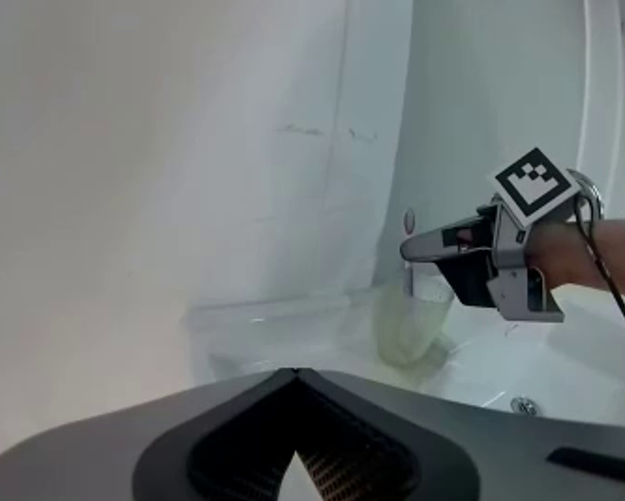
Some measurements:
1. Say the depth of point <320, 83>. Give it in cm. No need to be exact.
26 centimetres
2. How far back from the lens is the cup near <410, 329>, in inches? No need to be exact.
12 inches
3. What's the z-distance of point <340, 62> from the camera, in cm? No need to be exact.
27 centimetres
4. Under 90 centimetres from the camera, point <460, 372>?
yes
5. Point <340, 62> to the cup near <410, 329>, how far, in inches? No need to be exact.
12 inches
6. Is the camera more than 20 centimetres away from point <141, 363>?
yes
